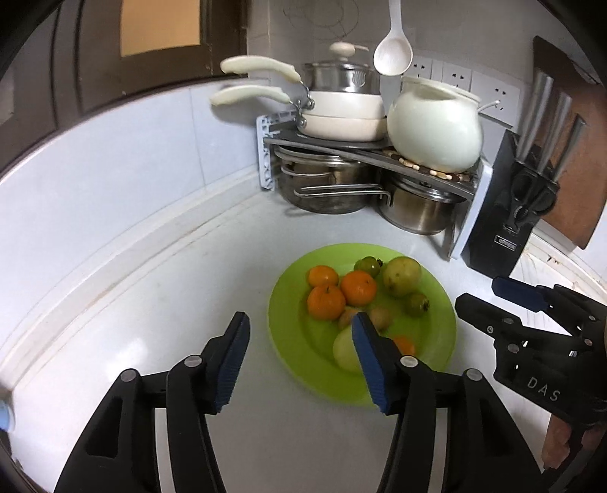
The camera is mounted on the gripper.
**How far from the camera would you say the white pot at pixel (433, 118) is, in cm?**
22.4 centimeters from the camera.

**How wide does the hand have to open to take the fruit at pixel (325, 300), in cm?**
I'd estimate 4.0 centimeters.

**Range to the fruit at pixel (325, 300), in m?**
It's about 0.235 meters away.

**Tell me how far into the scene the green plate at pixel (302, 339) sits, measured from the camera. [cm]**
The camera is 22.7 centimeters from the green plate at pixel (302, 339).

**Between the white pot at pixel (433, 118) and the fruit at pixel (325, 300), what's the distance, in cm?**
They're about 26.4 centimeters apart.

